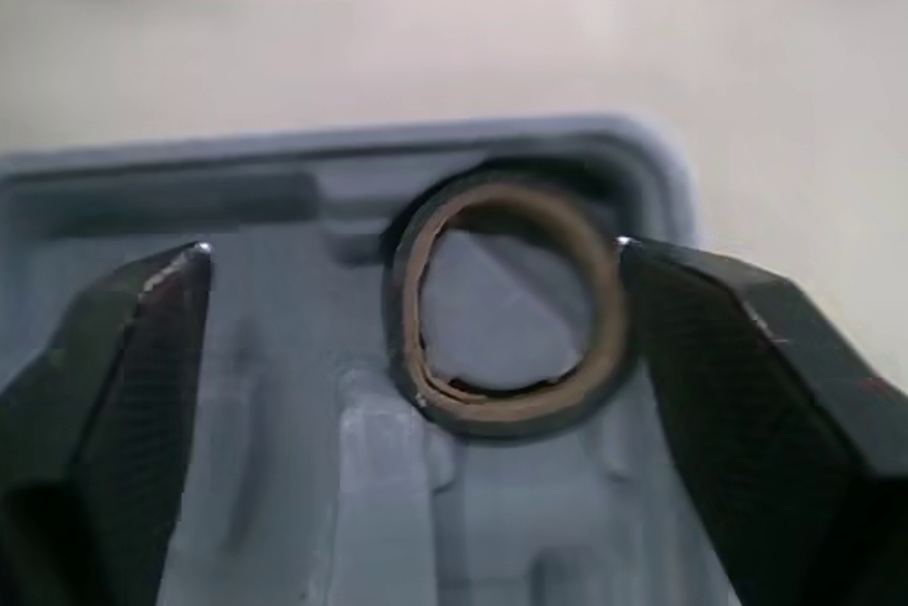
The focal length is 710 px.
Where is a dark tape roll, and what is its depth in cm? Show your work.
Position in the image: (547, 407)
Opposite edges: (500, 172), (511, 436)
Apparent span = √((511 − 500)² + (436 − 172)²) = 264 px
True span ≈ 4.3 cm
Distance = focal length × true span / apparent span = 710 × 4.3 / 264 = 11.6 cm
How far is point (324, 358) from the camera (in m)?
0.119
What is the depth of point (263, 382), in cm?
11.9
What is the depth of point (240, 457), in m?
0.117
